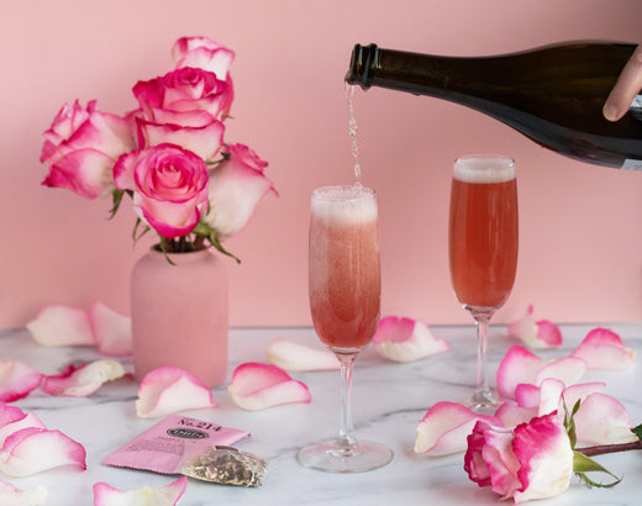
From the camera, how far is the pink paper packet?
A) 105.9 cm B) 178.6 cm C) 301.3 cm D) 62.8 cm
Answer: A)
Please estimate how far point (x=199, y=346) lies from point (x=5, y=203).
A) 26.1 cm B) 44.8 cm
Answer: A)
From where this photo was taken, how far away is the tall champagne flute at (x=343, y=310)?
A) 11.9 cm B) 103.4 cm C) 50.3 cm D) 24.4 cm
Answer: B)
I want to know how far the pink paper packet at (x=173, y=444) is from the tall champagne flute at (x=343, y=310).
A) 16.3 cm B) 4.6 cm C) 8.7 cm D) 30.6 cm
Answer: A)
Where along the depth axis is point (x=199, y=346), counting from the camera?
A) 227.1 cm B) 118.9 cm
Answer: B)
Point (x=5, y=203) nearer to the lens than the rose bouquet?
A) Yes B) No
Answer: B)
Tell me the distance from the viewpoint to the pink ceramic vase.
A) 47.3 cm B) 118.0 cm C) 74.7 cm
Answer: B)
How far from the camera would you say point (x=448, y=63) is?
A) 247.8 cm B) 117.4 cm
Answer: B)
